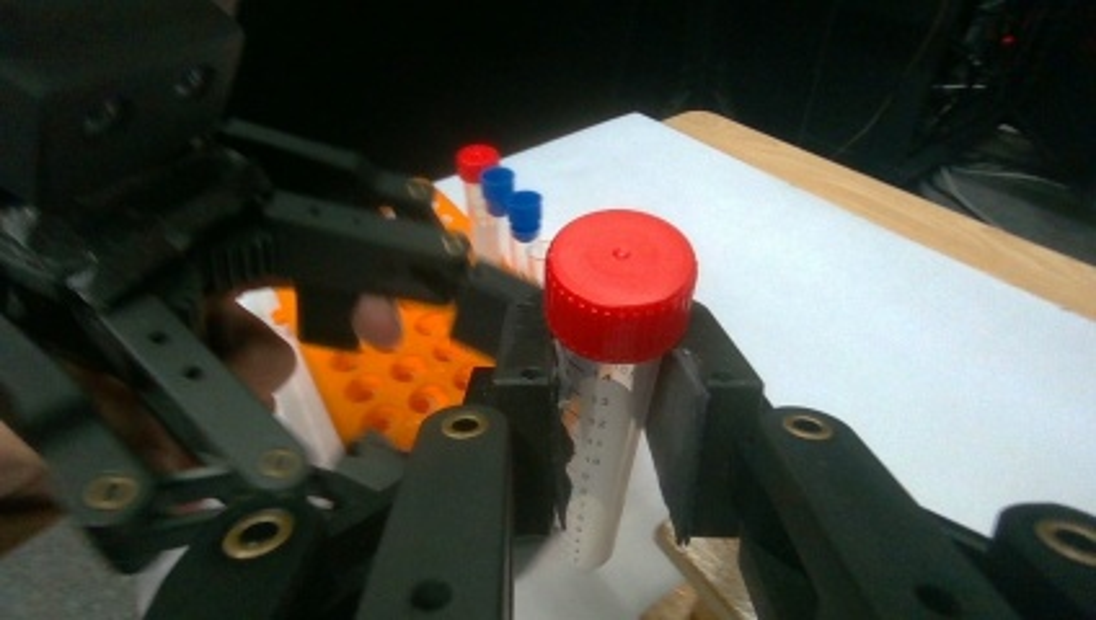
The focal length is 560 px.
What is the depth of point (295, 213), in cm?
13.6
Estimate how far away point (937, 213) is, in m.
0.46
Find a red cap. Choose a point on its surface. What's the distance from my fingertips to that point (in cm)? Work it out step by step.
Where the fingertips would meet: pixel (591, 342), depth ~ 11.2 cm
Red cap: pixel (621, 259), depth ~ 6.6 cm
Ahead = object depth - fingertip depth = 6.6 - 11.2 = -4.6 cm
Right of the fingertips ~ 0.0 cm
Down from the fingertips ~ -1.2 cm
Straight-line distance = sqrt(ahead**2 + right**2 + down**2) = sqrt((-4.6)**2 + 0.0**2 + (-1.2)**2) = 4.8 cm
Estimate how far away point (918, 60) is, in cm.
127.7
